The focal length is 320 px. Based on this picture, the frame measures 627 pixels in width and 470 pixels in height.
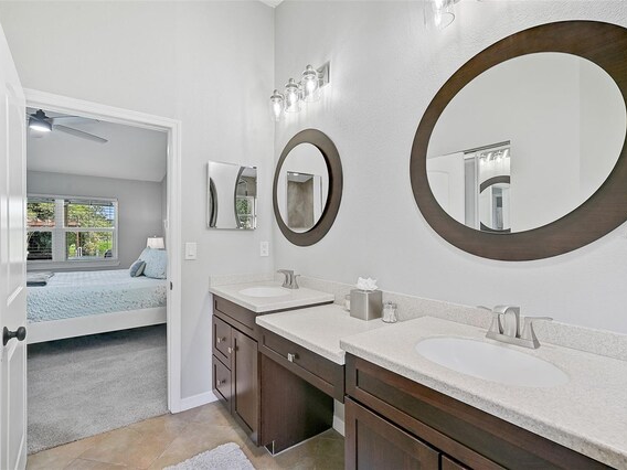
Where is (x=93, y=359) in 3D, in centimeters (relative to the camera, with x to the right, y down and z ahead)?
(-225, 127, 323)

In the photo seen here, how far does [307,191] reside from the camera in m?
2.38

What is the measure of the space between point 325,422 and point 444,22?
7.66 feet

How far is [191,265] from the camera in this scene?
2388 millimetres

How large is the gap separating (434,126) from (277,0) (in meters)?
2.06

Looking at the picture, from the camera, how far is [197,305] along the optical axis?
242cm

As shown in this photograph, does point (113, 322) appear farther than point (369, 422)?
Yes

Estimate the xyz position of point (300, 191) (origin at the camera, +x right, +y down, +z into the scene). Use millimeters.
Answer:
(-99, -329, 2430)

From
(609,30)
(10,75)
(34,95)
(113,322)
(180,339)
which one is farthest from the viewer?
(113,322)

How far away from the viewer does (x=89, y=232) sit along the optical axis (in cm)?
570

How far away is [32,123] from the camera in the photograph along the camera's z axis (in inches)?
119

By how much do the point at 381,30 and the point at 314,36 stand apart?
697 millimetres

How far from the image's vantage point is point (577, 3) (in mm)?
1128

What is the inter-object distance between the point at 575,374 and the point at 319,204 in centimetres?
163

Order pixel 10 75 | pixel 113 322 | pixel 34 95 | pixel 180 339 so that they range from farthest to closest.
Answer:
1. pixel 113 322
2. pixel 180 339
3. pixel 34 95
4. pixel 10 75

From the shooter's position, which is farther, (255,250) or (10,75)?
(255,250)

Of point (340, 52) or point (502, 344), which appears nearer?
point (502, 344)

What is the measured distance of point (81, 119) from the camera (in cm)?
378

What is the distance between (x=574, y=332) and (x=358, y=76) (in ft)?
5.49

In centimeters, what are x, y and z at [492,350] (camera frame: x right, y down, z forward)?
(64, 41, 117)

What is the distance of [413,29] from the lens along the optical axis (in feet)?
5.43

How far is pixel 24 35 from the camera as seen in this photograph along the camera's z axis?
1793mm

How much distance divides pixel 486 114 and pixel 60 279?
197 inches
